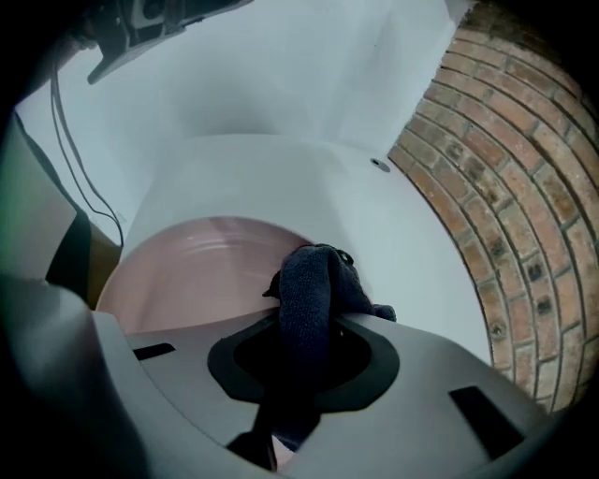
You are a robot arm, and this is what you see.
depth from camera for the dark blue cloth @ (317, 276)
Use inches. 3.5 inches
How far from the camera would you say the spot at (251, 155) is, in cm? 23.9 centimetres
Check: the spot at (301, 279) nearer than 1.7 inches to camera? no
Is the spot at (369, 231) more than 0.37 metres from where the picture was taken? no
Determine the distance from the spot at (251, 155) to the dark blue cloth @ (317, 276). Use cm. 25.6 centimetres
